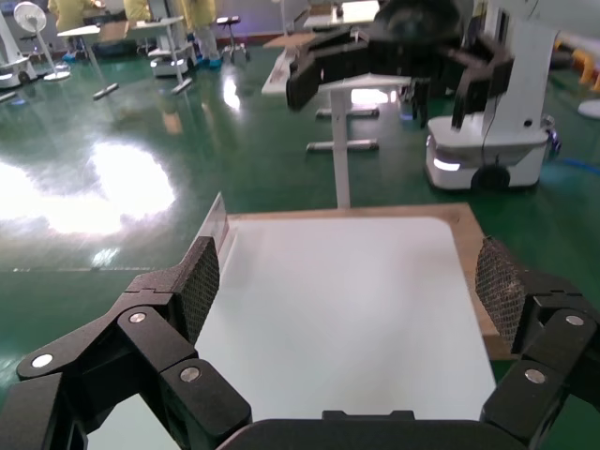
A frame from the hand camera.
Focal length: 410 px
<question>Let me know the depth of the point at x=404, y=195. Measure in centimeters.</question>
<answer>201</answer>
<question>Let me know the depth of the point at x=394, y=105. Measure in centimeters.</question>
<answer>306</answer>
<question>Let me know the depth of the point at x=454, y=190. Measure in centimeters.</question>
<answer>199</answer>
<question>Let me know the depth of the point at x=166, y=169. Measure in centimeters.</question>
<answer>261</answer>
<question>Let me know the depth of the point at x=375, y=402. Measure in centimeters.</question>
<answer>54</answer>
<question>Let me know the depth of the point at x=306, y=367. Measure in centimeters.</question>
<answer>59</answer>
